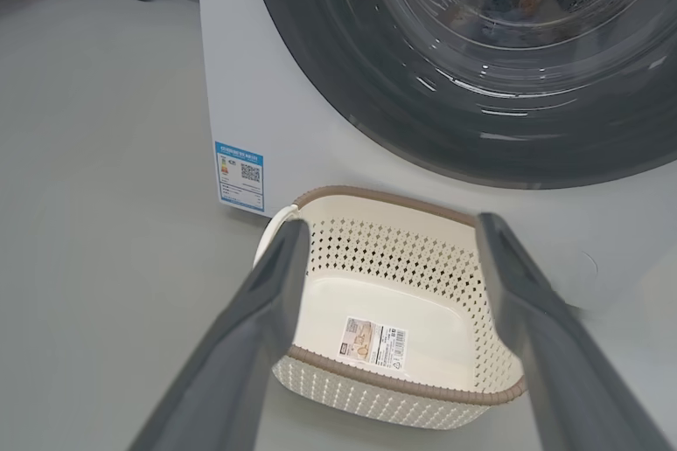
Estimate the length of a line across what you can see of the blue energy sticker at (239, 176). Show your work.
Physical span ≈ 5.5 cm
Edges: (219, 177), (262, 176)
Span in pixels = √((262 - 219)² + (177 - 176)²) = 43 px
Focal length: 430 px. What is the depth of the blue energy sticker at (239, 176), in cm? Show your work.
Depth = focal length · physical span / span in pixels = 430 · 5.5 / 43 = 55.0 cm
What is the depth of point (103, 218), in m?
0.518
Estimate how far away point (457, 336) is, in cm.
52.2
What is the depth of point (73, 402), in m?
0.384
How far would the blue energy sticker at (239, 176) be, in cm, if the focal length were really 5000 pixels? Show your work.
Depth = focal length · physical span / span in pixels = 5000 · 5.5 / 43 = 639.5 cm
